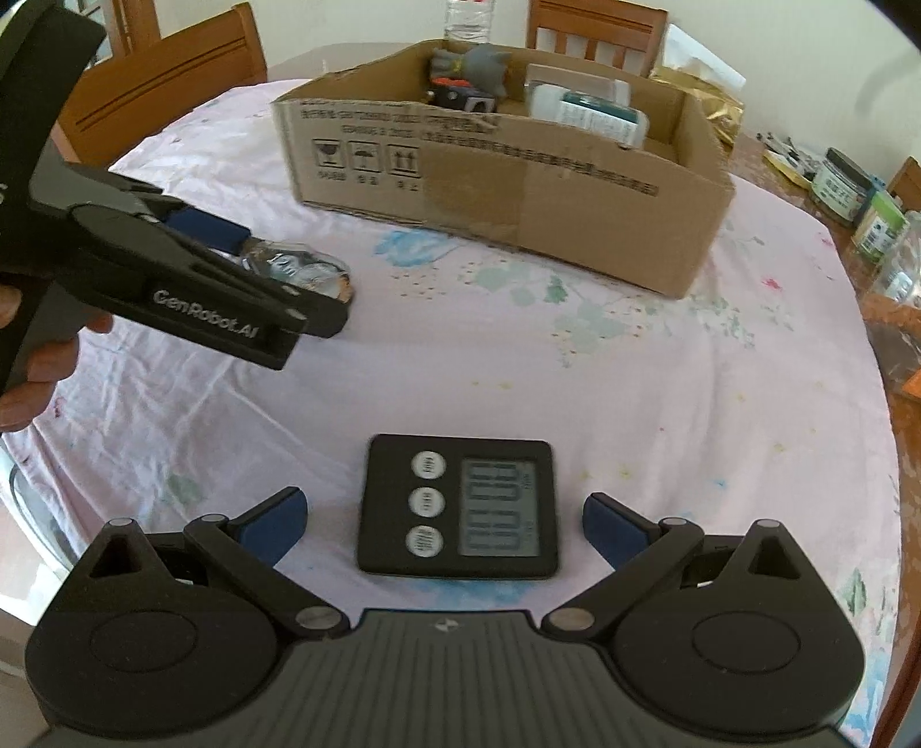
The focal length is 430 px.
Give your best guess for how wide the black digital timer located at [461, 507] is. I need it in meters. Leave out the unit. 0.068
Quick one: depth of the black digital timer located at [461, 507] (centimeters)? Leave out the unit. 14.3
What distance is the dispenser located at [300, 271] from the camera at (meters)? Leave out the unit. 0.194
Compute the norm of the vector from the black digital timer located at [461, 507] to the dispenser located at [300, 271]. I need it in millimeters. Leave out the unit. 135
